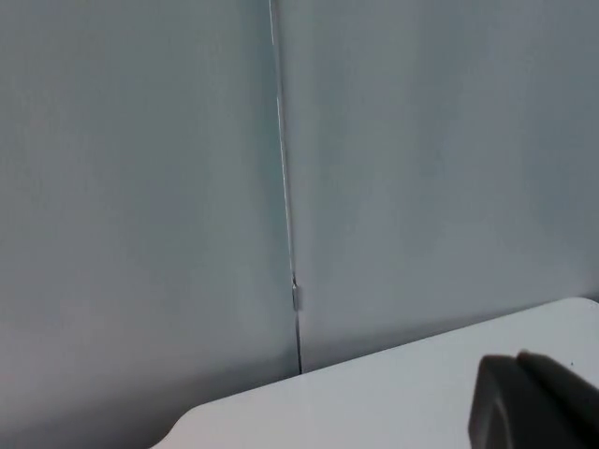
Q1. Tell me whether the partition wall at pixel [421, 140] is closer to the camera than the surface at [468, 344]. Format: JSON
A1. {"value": true}

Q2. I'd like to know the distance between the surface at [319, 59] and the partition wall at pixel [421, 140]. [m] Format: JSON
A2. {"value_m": 0.128}

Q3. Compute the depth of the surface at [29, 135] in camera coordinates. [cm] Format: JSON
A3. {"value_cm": 43.3}

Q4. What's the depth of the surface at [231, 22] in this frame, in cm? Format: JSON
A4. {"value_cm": 42.5}

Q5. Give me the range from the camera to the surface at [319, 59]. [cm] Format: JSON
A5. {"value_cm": 45.6}

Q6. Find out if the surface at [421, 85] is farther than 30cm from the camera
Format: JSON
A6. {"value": true}

